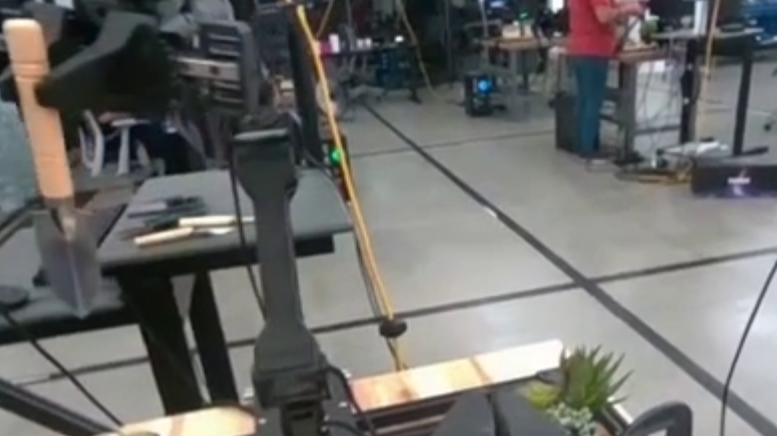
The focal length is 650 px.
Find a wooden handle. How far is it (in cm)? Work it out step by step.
Location: (25, 37)
Edges: (20, 18), (58, 200)
Size in the image = √((58 - 20)² + (200 - 18)²) = 186 px
Real size ≈ 9.6 cm
Distance = focal length · real size / size in the image = 650 · 9.6 / 186 = 33.5 cm
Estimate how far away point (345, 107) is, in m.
7.506
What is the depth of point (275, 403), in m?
0.754
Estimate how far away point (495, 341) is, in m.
2.866
